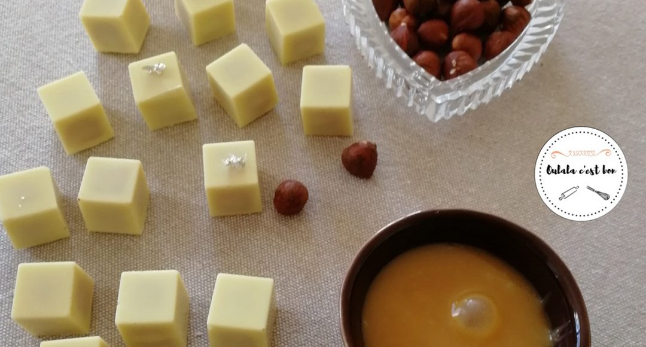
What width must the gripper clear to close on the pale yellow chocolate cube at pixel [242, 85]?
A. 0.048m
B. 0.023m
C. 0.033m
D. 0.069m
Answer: B. 0.023m
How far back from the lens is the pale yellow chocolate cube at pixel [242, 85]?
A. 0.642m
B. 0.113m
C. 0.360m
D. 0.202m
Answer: C. 0.360m
